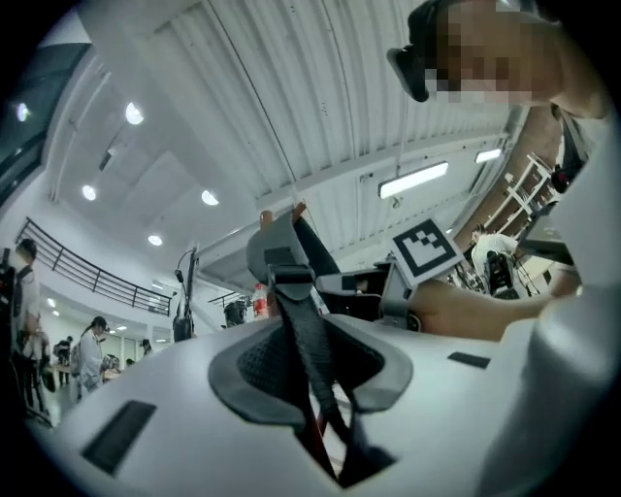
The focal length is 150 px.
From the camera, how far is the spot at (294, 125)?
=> Around 106 centimetres.
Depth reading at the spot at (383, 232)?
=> Around 318 centimetres.
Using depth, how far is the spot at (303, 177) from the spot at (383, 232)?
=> Around 246 centimetres.
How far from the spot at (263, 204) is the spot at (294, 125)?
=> Around 83 centimetres.
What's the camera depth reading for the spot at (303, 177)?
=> Around 153 centimetres.
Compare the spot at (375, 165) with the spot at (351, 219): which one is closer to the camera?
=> The spot at (375, 165).
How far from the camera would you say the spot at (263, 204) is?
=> Around 150 centimetres.
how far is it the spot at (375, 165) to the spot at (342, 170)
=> Around 39 centimetres.
